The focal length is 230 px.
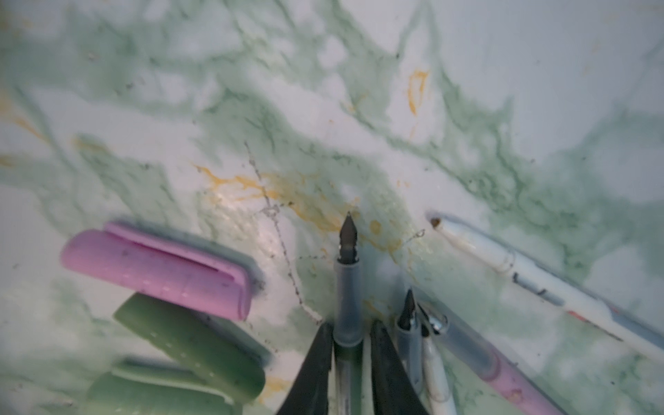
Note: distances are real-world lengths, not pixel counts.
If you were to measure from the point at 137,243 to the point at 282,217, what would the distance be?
0.049 meters

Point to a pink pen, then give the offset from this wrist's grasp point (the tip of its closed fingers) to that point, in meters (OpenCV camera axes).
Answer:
(485, 359), offset (0.058, 0.010, 0.001)

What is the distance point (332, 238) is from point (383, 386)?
0.145 ft

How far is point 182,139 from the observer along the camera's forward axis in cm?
7.6

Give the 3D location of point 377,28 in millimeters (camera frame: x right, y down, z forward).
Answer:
(10, -50, 70)

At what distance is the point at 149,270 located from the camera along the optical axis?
0.077 meters

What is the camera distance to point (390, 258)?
9.0 cm

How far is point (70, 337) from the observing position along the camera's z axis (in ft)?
0.305

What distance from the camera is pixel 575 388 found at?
0.110 m

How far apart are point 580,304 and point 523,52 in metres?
0.087

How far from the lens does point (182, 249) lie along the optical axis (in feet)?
0.261

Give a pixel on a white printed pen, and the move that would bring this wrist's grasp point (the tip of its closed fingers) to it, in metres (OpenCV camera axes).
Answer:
[503, 257], offset (0.056, -0.033, -0.012)

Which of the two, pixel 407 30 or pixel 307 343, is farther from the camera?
pixel 307 343

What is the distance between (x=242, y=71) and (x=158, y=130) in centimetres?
3.3

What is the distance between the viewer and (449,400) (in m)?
0.100

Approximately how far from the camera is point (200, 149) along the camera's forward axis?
0.253 ft

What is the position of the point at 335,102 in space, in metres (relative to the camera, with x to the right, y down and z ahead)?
(-0.003, -0.031, 0.075)

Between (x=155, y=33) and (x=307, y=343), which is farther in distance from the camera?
(x=307, y=343)

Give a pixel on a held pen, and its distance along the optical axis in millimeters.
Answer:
[347,284], 84 millimeters
